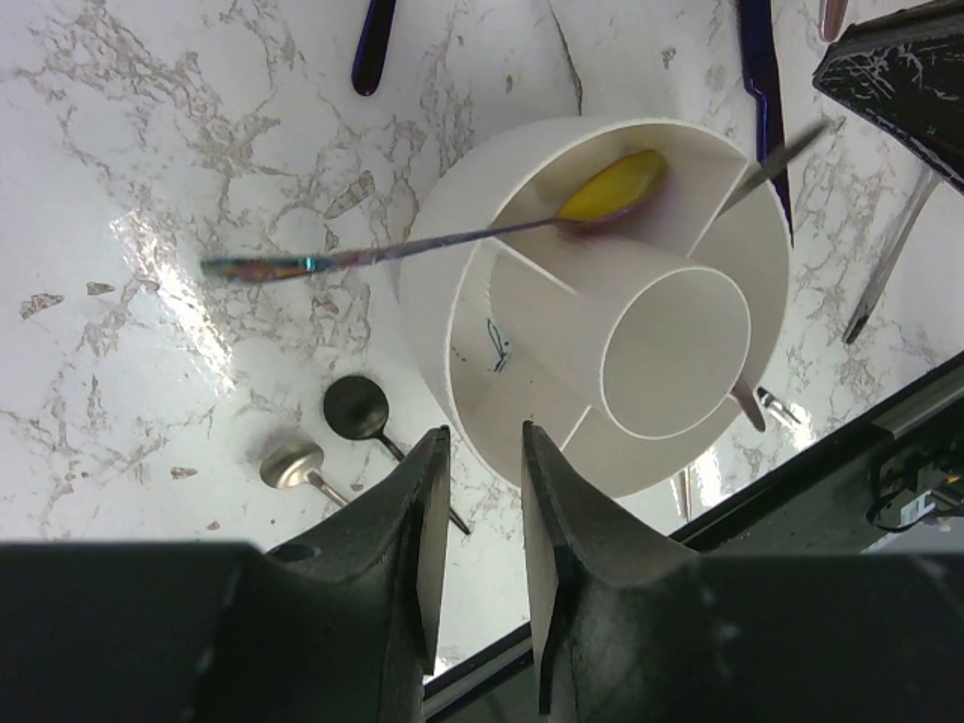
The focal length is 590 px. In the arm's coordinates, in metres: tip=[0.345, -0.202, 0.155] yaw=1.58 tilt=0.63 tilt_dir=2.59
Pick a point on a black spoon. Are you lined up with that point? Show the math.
Black spoon: pixel (356, 402)
Where the gripper would land if lowered straight down: (420, 357)
Gap right in the image ≈ -0.014 m
Gap up in the image ≈ -0.047 m
Image right, in the arm's axes = (cos(yaw), sin(yaw)) = (cos(1.58), sin(1.58)) = (-0.009, 1.000)
Image up, in the arm's axes = (-sin(yaw), cos(yaw)) = (-1.000, -0.009)
Move = gap right · image right + gap up · image up = -0.014 · (-0.009, 1.000) + (-0.047) · (-1.000, -0.009) = (0.047, -0.014) m
Goal = tip + move = (0.345, -0.202) + (0.047, -0.014) = (0.392, -0.216) m
Distance to move = √(0.047² + (-0.014)²) = 0.049 m
Lined up (within 0.02 m)? 0.049 ≥ 0.02, so no
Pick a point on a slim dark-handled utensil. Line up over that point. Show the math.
Slim dark-handled utensil: pixel (372, 44)
Where the gripper would land if lowered straight down: (420, 357)
Gap right in the image ≈ 0.005 m, ignoring height (the point only appears left of the landing spot because of the viewpoint)
Gap up in the image ≈ 0.108 m
Image right, in the arm's axes = (cos(yaw), sin(yaw)) = (cos(1.58), sin(1.58)) = (-0.009, 1.000)
Image up, in the arm's axes = (-sin(yaw), cos(yaw)) = (-1.000, -0.009)
Move = gap right · image right + gap up · image up = 0.005 · (-0.009, 1.000) + 0.108 · (-1.000, -0.009) = (-0.108, 0.004) m
Goal = tip + move = (0.345, -0.202) + (-0.108, 0.004) = (0.237, -0.198) m
Distance to move = √((-0.108)² + 0.004²) = 0.108 m
Lined up before the move (within 0.02 m)? 0.108 ≥ 0.02, so no
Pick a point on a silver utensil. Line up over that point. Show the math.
Silver utensil: pixel (909, 222)
Where the gripper would land if lowered straight down: (420, 357)
Gap right in the image ≈ 0.351 m
Gap up in the image ≈ 0.020 m
Image right, in the arm's axes = (cos(yaw), sin(yaw)) = (cos(1.58), sin(1.58)) = (-0.009, 1.000)
Image up, in the arm's axes = (-sin(yaw), cos(yaw)) = (-1.000, -0.009)
Move = gap right · image right + gap up · image up = 0.351 · (-0.009, 1.000) + 0.020 · (-1.000, -0.009) = (-0.023, 0.351) m
Goal = tip + move = (0.345, -0.202) + (-0.023, 0.351) = (0.322, 0.149) m
Distance to move = √((-0.023)² + 0.351²) = 0.352 m
Lined up before the move (within 0.02 m)? 0.352 ≥ 0.02, so no
